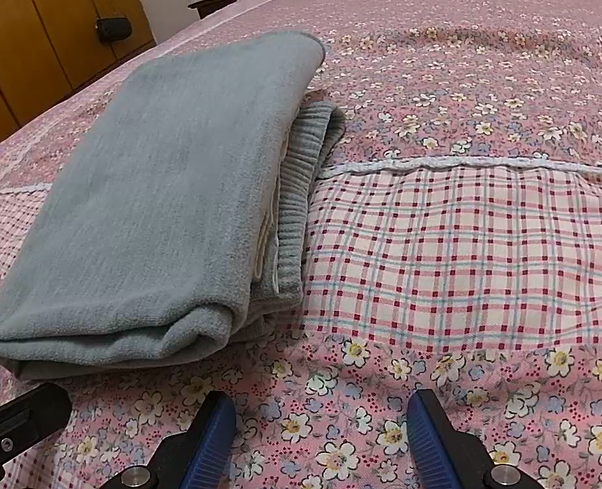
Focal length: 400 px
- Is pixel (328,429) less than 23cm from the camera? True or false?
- True
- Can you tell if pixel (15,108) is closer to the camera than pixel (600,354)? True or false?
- False
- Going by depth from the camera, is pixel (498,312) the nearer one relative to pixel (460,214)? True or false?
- True
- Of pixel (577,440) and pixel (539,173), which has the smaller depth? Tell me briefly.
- The nearer one is pixel (577,440).
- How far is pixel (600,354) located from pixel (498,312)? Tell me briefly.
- They're about 3.5cm apart.
